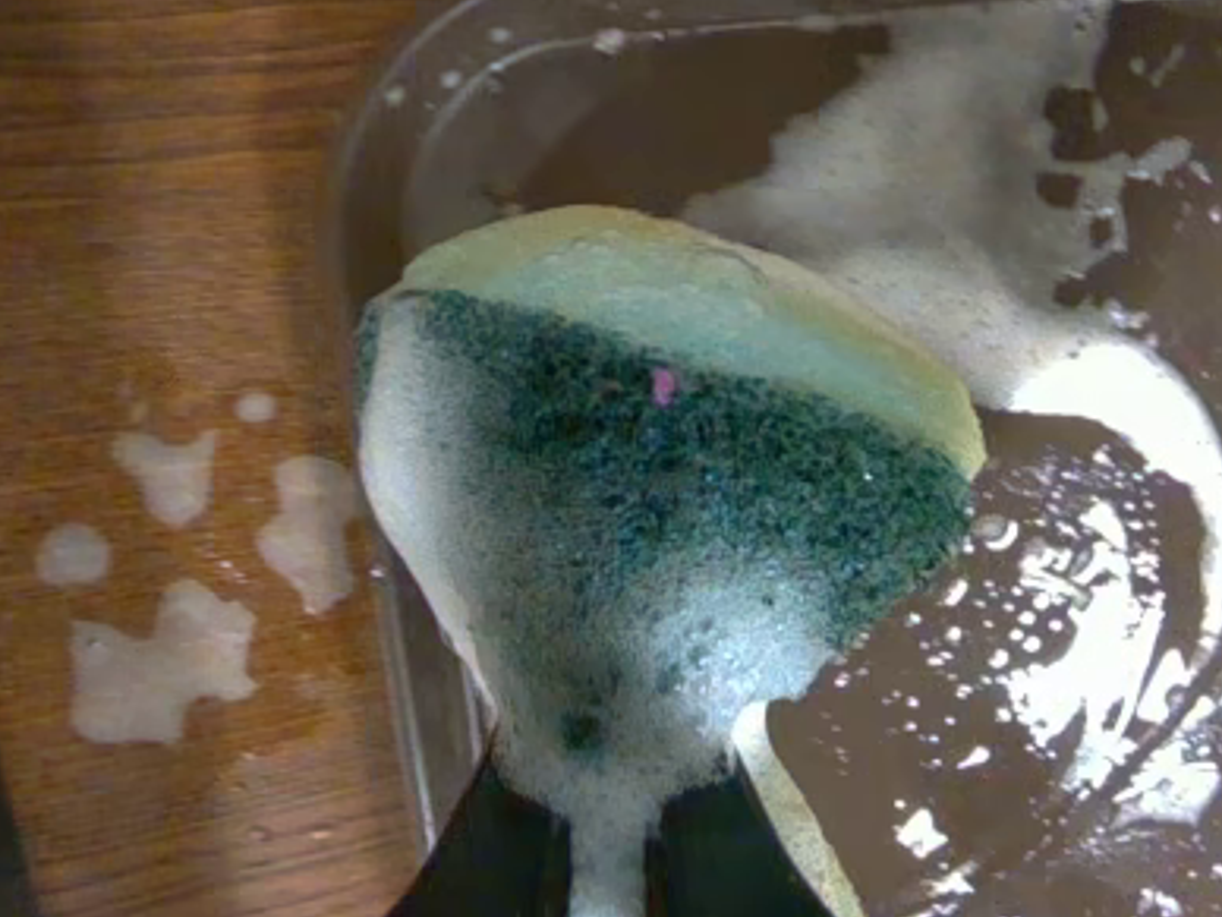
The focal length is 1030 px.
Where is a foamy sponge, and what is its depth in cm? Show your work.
Location: (669, 449)
Edge pixels: (373, 308), (808, 682)
Apparent size = sqrt((808 - 373)**2 + (682 - 308)**2) = 574 px
True size ~ 4.5 cm
Depth = focal length * true size / apparent size = 1030 * 4.5 / 574 = 8.1 cm
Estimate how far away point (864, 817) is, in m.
0.234
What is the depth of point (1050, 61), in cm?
20.0
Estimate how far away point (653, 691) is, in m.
0.075
